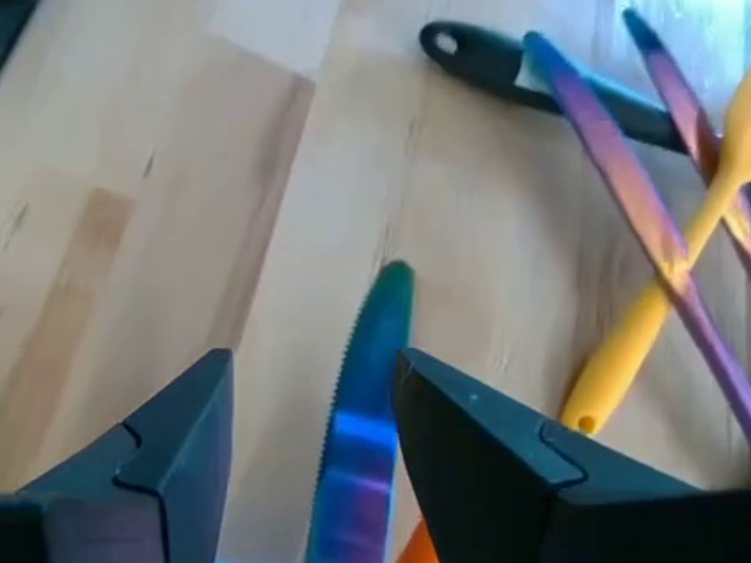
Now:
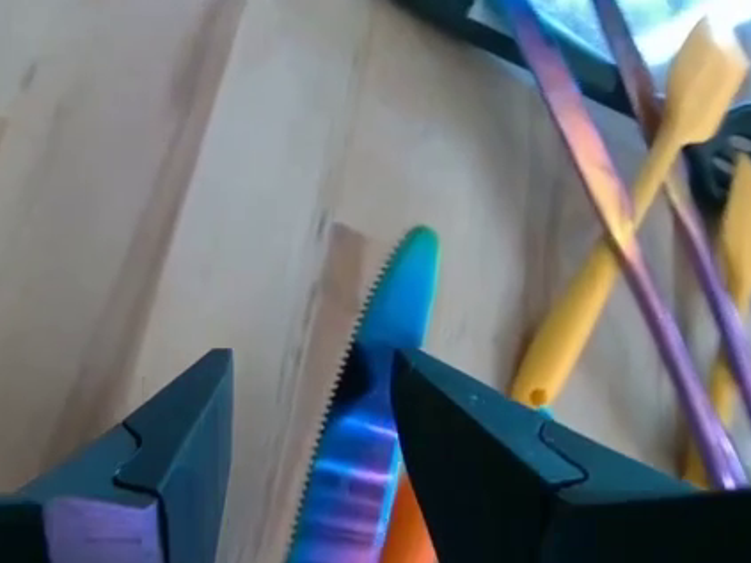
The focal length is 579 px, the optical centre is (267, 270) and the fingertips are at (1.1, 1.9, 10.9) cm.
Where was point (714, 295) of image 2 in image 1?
out of view
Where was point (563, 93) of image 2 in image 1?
[608, 146]
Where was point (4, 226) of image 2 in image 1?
[131, 284]
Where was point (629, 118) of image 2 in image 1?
[689, 159]
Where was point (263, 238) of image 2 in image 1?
[331, 286]
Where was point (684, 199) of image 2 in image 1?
[749, 236]
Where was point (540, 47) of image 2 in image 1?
[583, 106]
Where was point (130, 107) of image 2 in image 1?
[222, 185]
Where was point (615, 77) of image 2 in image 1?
[669, 123]
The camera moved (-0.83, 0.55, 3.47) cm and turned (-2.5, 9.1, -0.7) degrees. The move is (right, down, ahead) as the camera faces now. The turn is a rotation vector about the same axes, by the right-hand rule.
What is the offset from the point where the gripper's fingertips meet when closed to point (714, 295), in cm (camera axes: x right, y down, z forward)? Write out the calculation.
Match in image 1: out of view, so can't triangulate
Depth ≈ 23.6 cm
Right of the camera ≈ 18.5 cm
Down from the camera ≈ 1.0 cm
Offset = (right, down, depth) - fingertips = (18.5, 1.0, 23.6) - (1.1, 1.9, 10.9) = (17.4, -0.9, 12.7) cm
Would the fingertips close on that exact spot? no
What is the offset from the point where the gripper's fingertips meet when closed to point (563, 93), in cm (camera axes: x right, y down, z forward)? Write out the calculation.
Match in image 1: (608, 146)
Lens distortion: small
Corrected for the turn = (608, 146) rotated by (2.5, -9.1, 0.7) degrees = (498, 133)
Disparity in x = 498 - 563 = -65 px
Pixels from centre = 498 - 267 = 231 px
Depth = (focal length × move right - pixels from centre × move ahead) / disparity = (579 × (-0.83) - 231 × 3.47) / (-65) = (-480.57 - 801.57) / (-65) = -1282.14 / (-65) = 19.7 cm
Right of the camera ≈ 10.2 cm
Down from the camera ≈ -6.1 cm
Offset = (right, down, depth) - fingertips = (10.2, -6.1, 19.7) - (1.1, 1.9, 10.9) = (9.1, -8.0, 8.8) cm
Would the fingertips close on that exact spot? no
